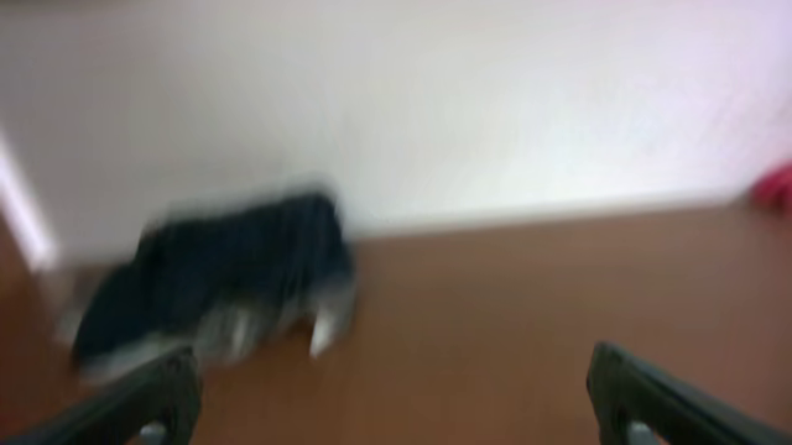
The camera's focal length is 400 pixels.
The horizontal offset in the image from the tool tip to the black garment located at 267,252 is 146 mm left.
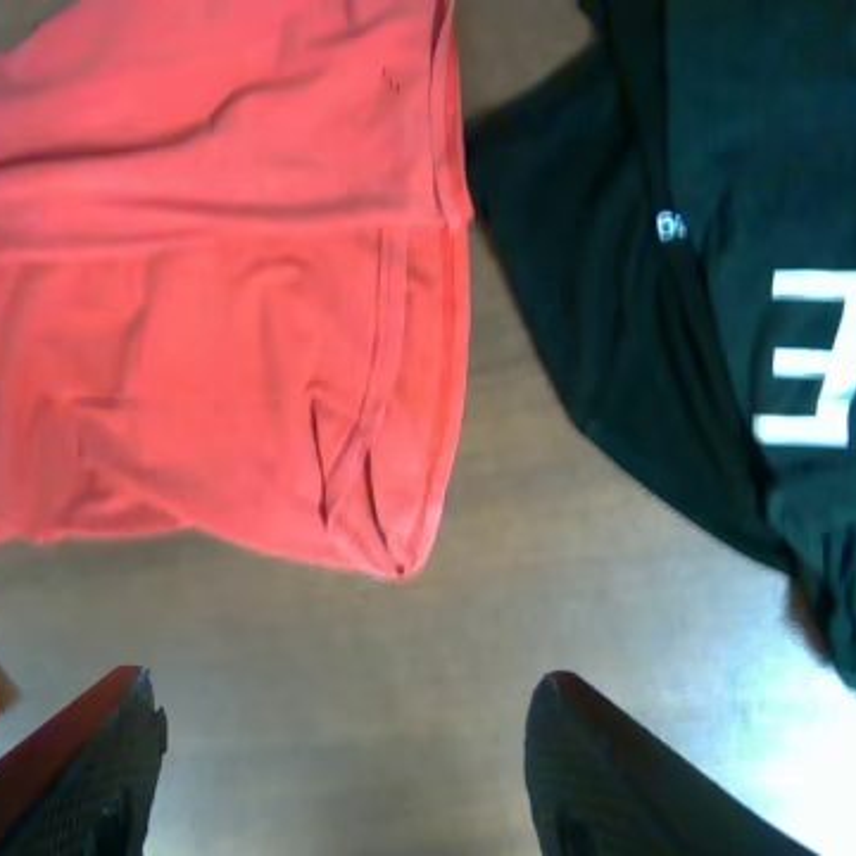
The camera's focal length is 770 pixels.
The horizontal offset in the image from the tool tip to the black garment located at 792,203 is 216 mm right.
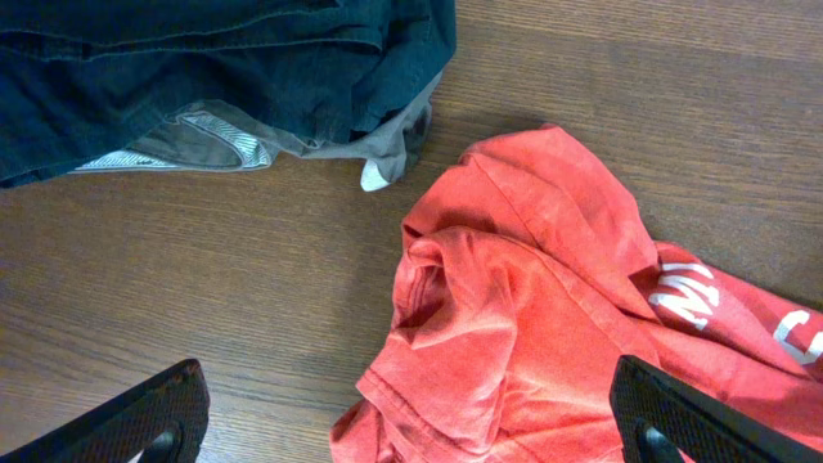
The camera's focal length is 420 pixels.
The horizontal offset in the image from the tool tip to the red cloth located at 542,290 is 70 mm right.
